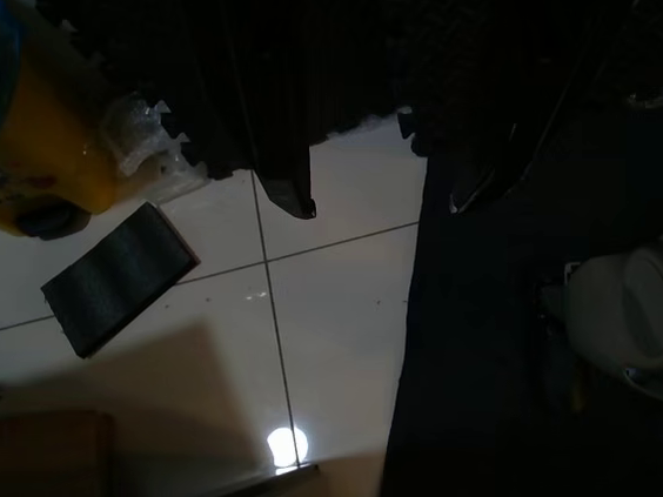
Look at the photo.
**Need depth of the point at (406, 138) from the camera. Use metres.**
0.69 m

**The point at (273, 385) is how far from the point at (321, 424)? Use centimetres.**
9 cm

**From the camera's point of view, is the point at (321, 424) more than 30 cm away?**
yep

